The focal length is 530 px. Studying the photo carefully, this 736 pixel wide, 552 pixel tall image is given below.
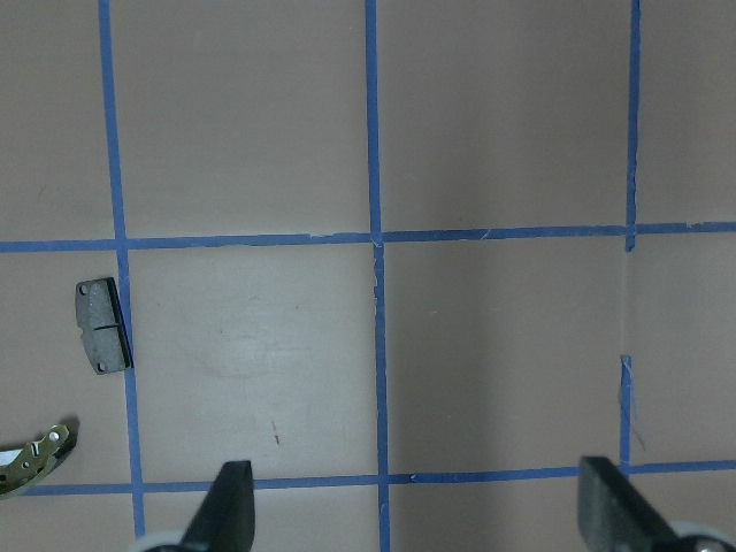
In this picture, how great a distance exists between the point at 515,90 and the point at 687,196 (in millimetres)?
194

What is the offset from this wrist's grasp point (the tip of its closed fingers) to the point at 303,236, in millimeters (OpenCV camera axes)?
(-77, -97, 343)

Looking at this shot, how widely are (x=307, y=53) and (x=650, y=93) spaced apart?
0.321m

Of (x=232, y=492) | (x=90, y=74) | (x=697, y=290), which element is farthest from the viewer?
(x=697, y=290)

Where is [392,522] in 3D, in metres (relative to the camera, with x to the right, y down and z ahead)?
(0.022, 0.244, 0.533)

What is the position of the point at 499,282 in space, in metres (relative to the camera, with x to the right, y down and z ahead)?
(0.123, 0.004, 0.512)

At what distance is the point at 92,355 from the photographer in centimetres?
49.9

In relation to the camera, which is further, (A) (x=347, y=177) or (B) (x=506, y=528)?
(B) (x=506, y=528)

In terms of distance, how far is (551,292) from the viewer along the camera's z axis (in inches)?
20.24

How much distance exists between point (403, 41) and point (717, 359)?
432 millimetres

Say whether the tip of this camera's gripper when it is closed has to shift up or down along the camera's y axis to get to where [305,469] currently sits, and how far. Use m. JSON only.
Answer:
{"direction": "down", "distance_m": 0.131}

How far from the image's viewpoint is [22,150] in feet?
1.604

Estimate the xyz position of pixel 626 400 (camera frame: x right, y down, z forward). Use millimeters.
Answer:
(252, 121, 527)

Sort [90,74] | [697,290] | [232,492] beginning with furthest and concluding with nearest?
1. [697,290]
2. [90,74]
3. [232,492]

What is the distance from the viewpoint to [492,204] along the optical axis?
50.5 centimetres

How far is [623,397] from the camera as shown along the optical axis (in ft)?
1.726

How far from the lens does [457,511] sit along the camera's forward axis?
53.3cm

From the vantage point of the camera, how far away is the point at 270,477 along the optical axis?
1.723 feet

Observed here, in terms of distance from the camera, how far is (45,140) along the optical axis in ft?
1.603

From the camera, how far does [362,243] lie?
19.89 inches

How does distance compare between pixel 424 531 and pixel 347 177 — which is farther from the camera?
pixel 424 531

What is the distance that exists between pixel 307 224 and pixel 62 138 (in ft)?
0.778

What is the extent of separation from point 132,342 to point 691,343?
542 mm

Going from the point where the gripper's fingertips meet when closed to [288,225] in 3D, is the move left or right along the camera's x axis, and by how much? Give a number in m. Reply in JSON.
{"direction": "left", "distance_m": 0.091}

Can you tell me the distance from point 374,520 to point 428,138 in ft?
1.236

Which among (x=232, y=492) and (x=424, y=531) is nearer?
(x=232, y=492)

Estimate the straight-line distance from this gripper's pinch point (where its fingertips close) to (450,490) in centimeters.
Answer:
40.7
